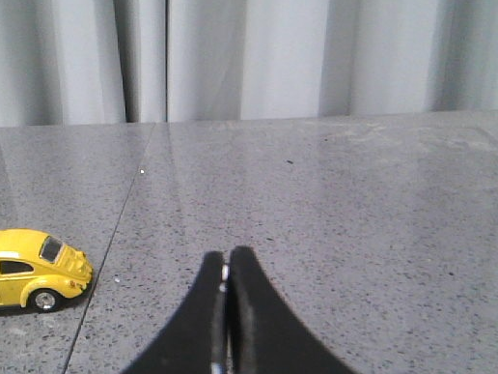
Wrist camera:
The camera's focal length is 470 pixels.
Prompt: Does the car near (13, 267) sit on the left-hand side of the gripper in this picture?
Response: yes

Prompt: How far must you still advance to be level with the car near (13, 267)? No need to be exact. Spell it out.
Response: fourteen centimetres

